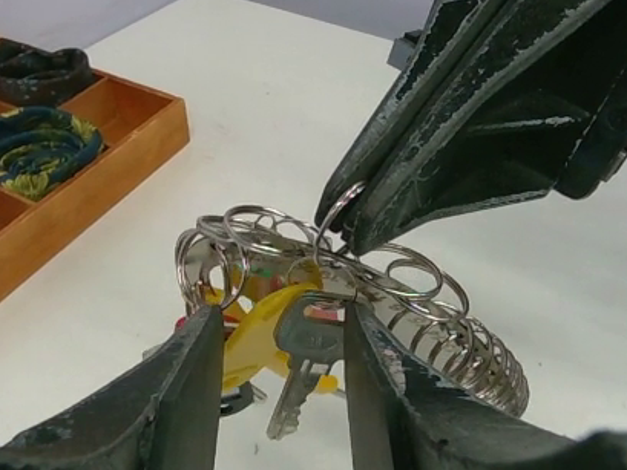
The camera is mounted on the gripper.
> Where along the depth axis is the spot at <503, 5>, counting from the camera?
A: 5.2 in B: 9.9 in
A
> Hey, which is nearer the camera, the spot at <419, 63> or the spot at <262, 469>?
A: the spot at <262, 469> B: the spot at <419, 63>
B
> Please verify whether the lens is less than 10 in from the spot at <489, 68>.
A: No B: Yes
B
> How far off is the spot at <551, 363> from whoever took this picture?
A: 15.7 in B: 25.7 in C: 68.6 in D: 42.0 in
A
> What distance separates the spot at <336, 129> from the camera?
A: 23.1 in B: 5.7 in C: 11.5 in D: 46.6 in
A
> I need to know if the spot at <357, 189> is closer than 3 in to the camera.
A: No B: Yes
A
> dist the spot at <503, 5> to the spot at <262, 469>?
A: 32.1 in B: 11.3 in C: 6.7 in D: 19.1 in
B
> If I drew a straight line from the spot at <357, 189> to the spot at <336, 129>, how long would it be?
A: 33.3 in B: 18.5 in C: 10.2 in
B
